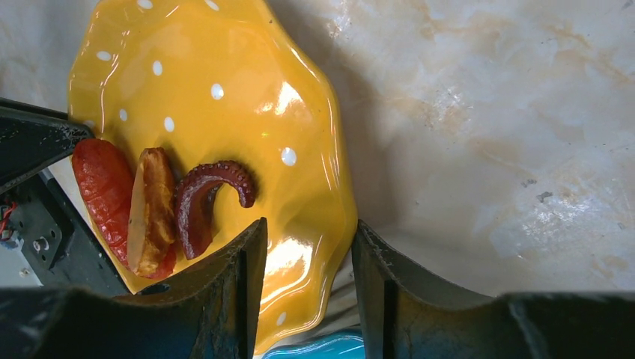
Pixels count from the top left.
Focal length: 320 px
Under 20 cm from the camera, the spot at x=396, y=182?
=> yes
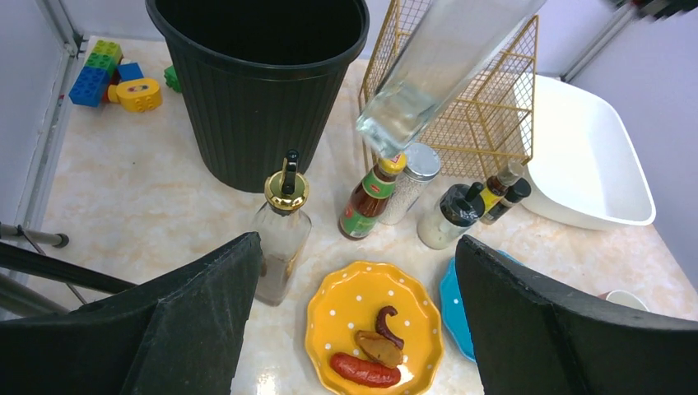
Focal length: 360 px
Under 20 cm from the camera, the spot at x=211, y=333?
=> yes
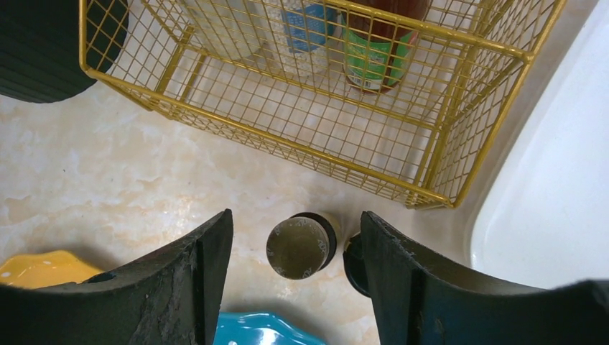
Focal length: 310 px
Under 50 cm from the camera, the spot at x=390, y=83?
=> yes
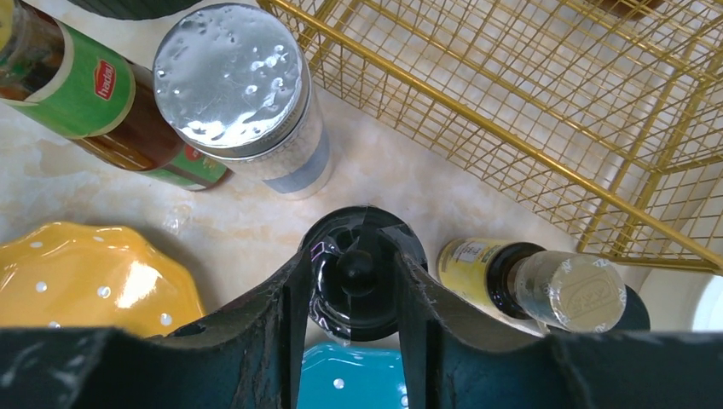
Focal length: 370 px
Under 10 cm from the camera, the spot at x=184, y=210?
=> no
